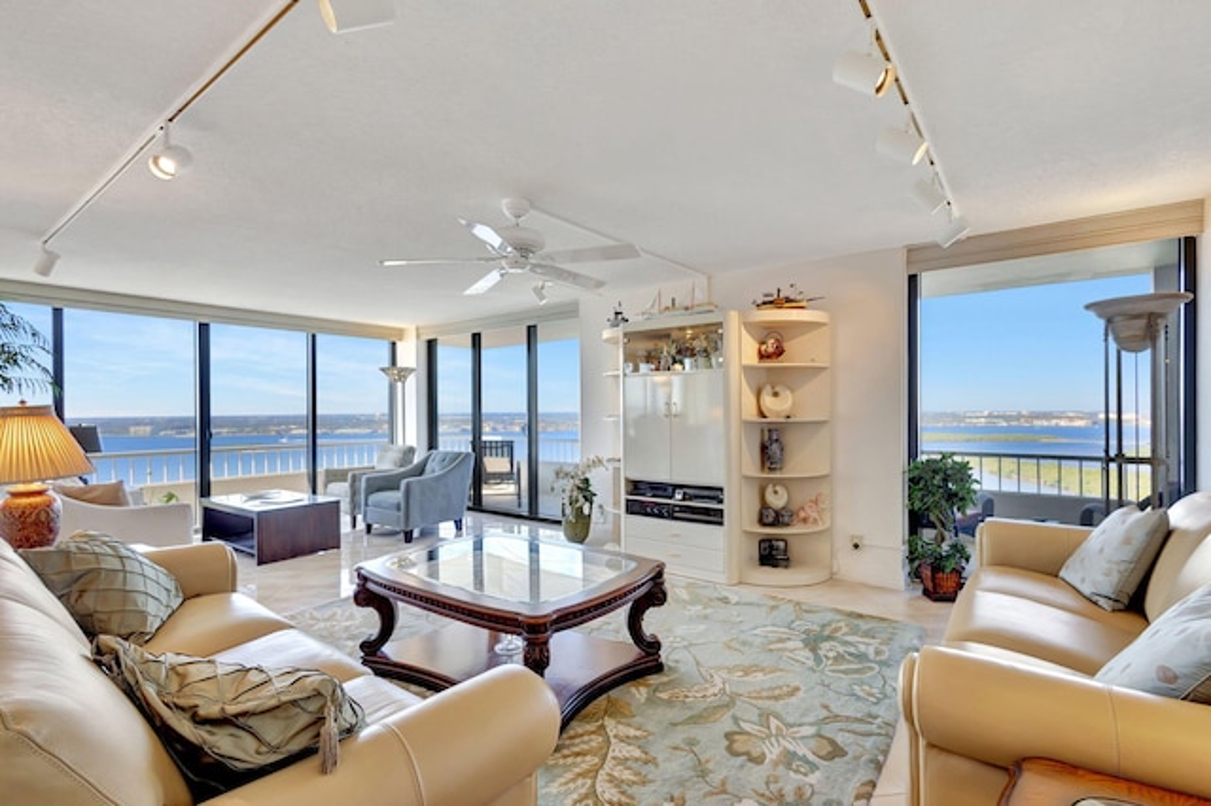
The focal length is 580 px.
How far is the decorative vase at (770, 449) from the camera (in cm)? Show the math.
Edge pixels: (770, 427), (772, 472)
Physical size ≈ 33.2 cm
Size in pixels = √((772 - 770)² + (472 - 427)²) = 45 px
Depth = focal length · physical size / size in pixels = 580 · 33.2 / 45 = 427.9 cm
